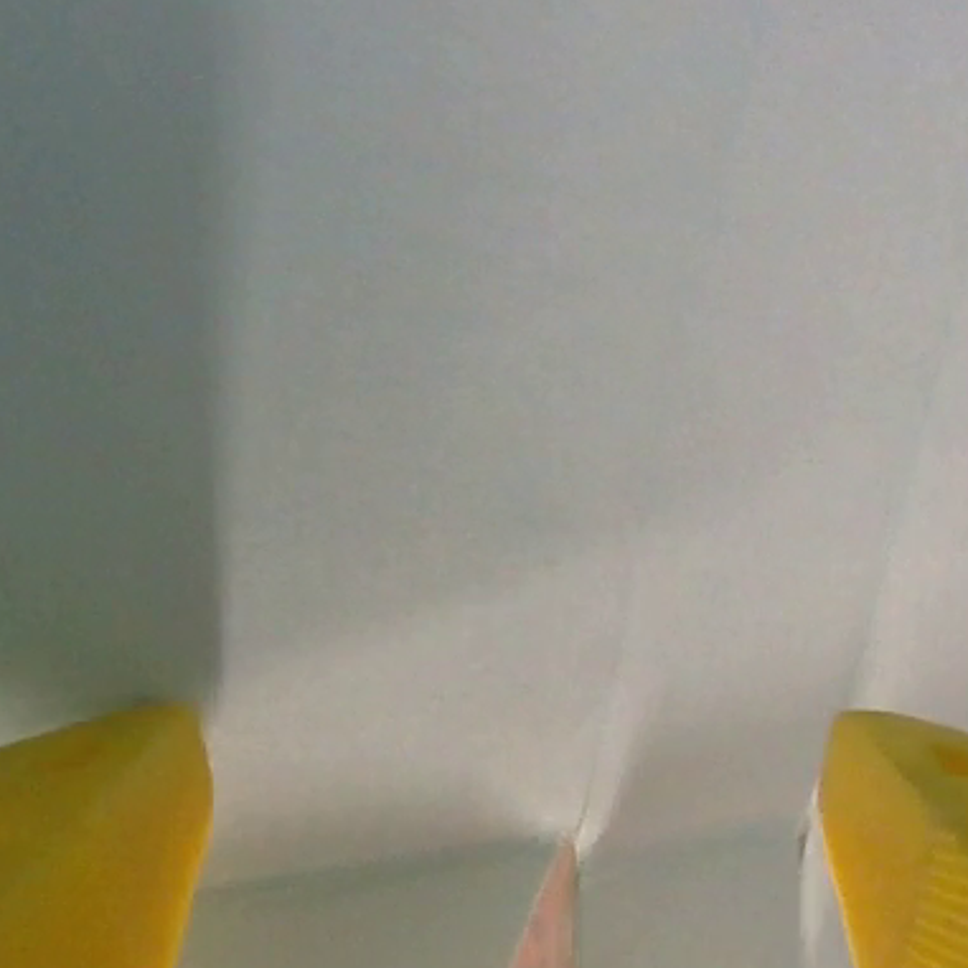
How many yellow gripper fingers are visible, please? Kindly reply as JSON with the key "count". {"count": 2}
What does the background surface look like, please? A plain, pale grey-white creased surface
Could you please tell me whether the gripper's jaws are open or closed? The gripper's jaws are open, with a wide gap between them.
